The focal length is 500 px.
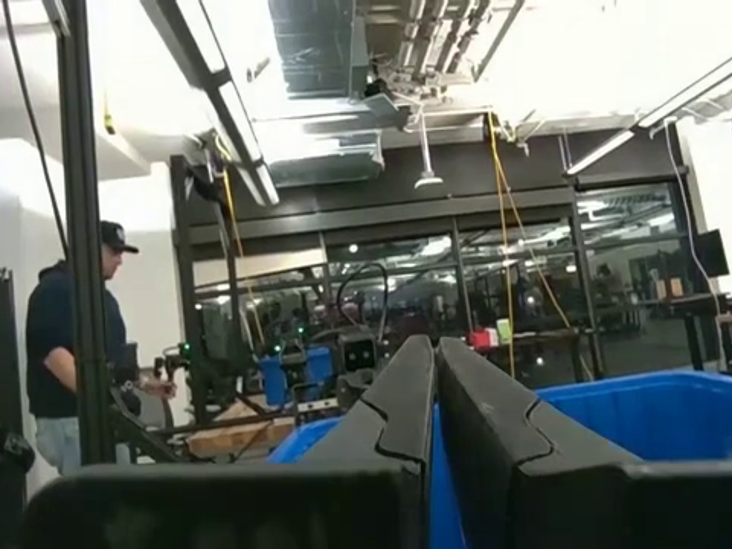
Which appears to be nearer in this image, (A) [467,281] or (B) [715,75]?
(B) [715,75]

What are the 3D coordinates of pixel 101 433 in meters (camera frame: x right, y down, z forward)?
(-0.382, 0.231, 0.746)

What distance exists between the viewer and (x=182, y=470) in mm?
37

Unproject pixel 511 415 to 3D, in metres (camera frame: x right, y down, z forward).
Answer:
(0.020, 0.020, 0.068)

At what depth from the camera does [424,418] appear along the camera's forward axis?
69mm

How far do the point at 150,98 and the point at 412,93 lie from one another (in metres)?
1.91

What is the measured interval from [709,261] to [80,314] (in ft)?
14.51

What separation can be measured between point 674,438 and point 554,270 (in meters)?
4.83

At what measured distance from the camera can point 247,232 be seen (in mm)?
5156

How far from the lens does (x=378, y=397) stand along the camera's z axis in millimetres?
76

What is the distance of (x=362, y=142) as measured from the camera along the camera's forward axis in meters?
4.38

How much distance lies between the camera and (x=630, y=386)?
0.53 metres

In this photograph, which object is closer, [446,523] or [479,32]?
[446,523]

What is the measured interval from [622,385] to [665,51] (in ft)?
13.20

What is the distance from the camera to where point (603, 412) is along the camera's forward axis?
52.7cm

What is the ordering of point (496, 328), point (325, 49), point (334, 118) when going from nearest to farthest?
point (325, 49) < point (334, 118) < point (496, 328)

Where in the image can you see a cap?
(113, 235)

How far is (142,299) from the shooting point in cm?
385.6
